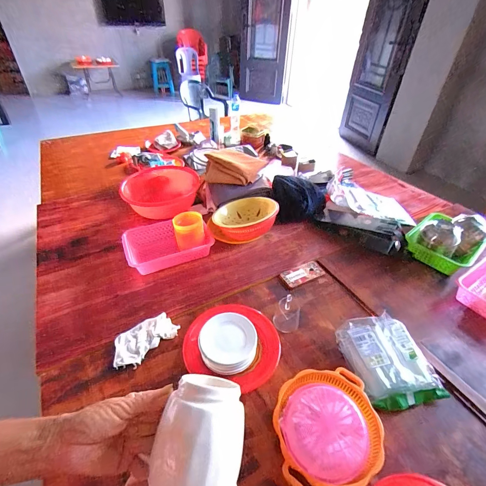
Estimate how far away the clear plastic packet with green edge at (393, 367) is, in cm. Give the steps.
Endpoints: (360, 317), (416, 406)
Actual span ~ 27.4 cm
Span in pixels = sqrt((416 - 360)**2 + (406 - 317)**2) = 105 px
Focal length ~ 280 px
Depth = focal length * actual span / span in pixels = 280 * 27.4 / 105 = 73.1 cm
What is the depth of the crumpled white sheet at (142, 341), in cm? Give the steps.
Endpoints: (112, 362), (179, 325)
Actual span ~ 21.6 cm
Span in pixels = sqrt((179 - 112)**2 + (362 - 325)**2) = 77 px
Depth = focal length * actual span / span in pixels = 280 * 21.6 / 77 = 78.5 cm
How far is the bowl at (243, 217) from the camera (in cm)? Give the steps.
Endpoints: (210, 230), (279, 206)
Actual span ~ 29.2 cm
Span in pixels = sqrt((279 - 210)**2 + (230 - 206)**2) = 73 px
Depth = focal length * actual span / span in pixels = 280 * 29.2 / 73 = 112.0 cm
